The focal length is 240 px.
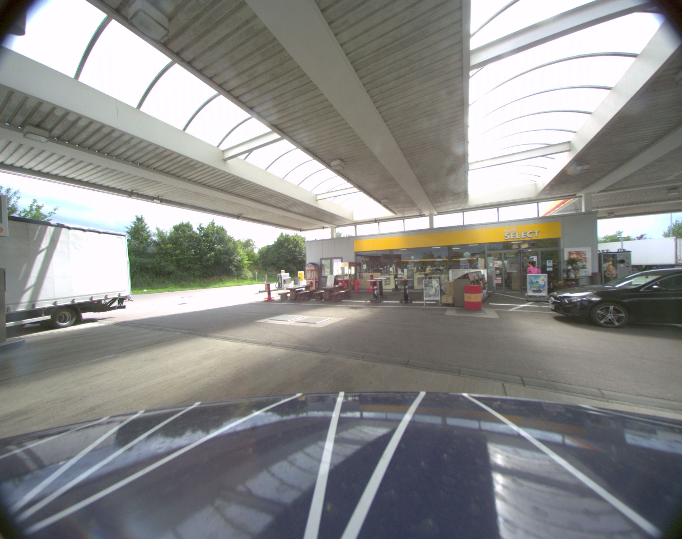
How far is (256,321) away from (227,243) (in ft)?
90.9

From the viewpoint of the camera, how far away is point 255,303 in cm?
1474

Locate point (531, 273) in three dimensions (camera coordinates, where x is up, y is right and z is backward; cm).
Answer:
(-6, 914, -1156)

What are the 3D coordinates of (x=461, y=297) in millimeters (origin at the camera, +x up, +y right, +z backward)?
(-983, 4658, -9382)

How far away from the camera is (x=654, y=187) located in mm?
10821

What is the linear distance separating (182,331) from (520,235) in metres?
15.9

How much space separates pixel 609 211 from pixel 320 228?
788 inches

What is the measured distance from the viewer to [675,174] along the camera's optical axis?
9.33 metres

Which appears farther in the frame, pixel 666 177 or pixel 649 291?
pixel 666 177

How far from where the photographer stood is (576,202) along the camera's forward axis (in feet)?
43.7

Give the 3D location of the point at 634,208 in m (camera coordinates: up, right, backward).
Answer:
(4.06, 18.73, -15.37)

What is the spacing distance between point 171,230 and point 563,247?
115 ft

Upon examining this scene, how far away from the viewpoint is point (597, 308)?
6052 millimetres

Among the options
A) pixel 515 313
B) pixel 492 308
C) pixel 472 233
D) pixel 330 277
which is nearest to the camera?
pixel 515 313

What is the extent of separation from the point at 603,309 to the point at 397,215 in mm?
10781

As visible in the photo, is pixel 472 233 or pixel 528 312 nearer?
pixel 528 312

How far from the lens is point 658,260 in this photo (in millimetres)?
26320

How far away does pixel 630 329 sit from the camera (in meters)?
6.20

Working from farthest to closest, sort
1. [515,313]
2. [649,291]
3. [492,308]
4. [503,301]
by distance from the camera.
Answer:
[503,301] → [492,308] → [515,313] → [649,291]

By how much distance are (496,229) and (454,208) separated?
2522 mm

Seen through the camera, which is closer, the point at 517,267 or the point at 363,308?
the point at 363,308

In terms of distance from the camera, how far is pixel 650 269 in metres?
26.3

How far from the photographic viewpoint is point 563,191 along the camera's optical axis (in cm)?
1113
